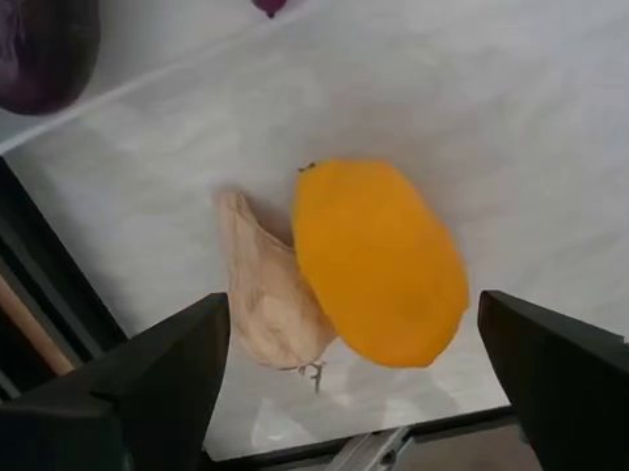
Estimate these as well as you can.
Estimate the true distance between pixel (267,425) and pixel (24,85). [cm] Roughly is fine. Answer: 20 cm
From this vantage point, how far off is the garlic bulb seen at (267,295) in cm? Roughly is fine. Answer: 16 cm
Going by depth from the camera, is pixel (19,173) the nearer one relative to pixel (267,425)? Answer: Yes
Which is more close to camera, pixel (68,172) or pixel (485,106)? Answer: Pixel (485,106)
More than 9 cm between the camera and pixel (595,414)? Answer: No
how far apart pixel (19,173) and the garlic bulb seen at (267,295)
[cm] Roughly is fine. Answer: 12 cm
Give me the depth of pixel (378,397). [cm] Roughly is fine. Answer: 22 cm
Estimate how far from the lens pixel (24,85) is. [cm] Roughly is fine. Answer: 13 cm
